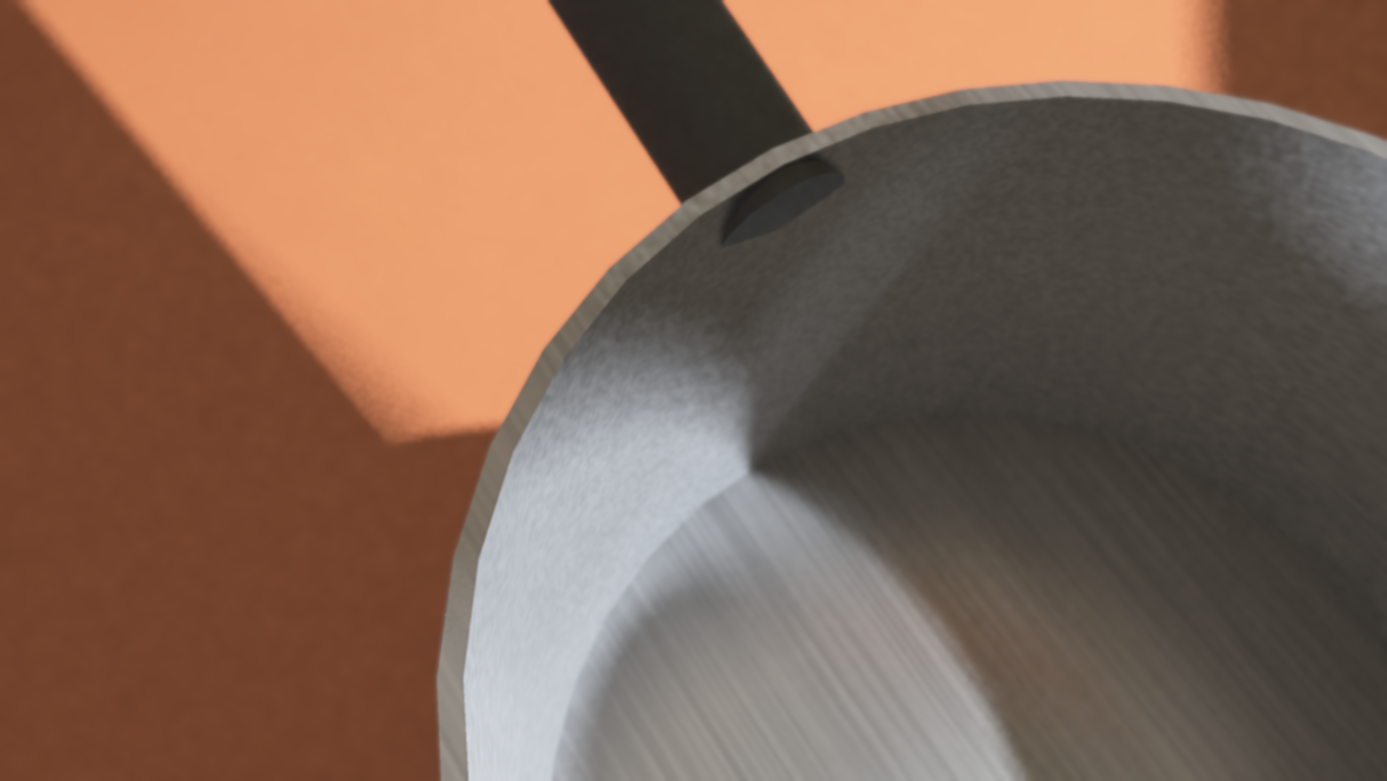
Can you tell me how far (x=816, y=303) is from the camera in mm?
232

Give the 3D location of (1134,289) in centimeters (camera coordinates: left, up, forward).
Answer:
(-7.4, 1.7, 23.9)

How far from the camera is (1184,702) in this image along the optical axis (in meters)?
0.25

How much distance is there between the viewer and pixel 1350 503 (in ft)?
0.82

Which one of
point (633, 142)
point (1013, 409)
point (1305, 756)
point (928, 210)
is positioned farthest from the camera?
point (633, 142)

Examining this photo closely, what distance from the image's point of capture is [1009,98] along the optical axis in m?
0.20

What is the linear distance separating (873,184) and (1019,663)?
0.319ft

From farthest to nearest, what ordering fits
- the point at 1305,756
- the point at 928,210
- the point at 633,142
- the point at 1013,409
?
the point at 633,142, the point at 1013,409, the point at 1305,756, the point at 928,210

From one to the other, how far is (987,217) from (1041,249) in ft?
0.05

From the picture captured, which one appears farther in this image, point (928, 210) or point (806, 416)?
point (806, 416)

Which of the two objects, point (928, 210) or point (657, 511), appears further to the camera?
point (657, 511)

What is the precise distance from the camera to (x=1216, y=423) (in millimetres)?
261

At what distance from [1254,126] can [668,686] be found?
5.25 inches

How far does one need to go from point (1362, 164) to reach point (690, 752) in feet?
0.47

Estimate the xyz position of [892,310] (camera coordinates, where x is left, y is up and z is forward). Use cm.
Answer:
(-3.4, 1.4, 24.4)

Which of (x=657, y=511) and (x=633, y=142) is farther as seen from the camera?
(x=633, y=142)

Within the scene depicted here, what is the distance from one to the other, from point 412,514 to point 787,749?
8.4cm

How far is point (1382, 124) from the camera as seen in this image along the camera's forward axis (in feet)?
1.06

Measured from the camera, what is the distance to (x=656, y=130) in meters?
0.20

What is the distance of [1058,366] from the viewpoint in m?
0.26

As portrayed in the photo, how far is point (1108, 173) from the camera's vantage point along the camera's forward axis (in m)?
0.22

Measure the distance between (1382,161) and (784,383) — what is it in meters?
0.10

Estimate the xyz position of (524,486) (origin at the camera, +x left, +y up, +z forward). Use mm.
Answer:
(22, -12, 183)
